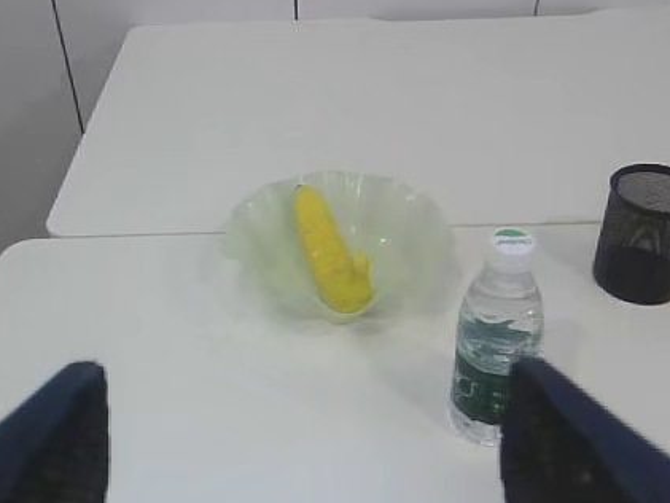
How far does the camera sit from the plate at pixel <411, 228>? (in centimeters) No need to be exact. approximately 79 cm
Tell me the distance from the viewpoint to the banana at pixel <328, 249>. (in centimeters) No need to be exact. approximately 75 cm
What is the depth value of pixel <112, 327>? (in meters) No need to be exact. approximately 0.72 m
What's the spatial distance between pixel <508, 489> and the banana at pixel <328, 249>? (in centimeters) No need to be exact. approximately 63 cm
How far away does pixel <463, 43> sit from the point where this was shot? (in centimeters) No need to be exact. approximately 123 cm
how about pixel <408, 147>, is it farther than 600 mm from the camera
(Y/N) Y
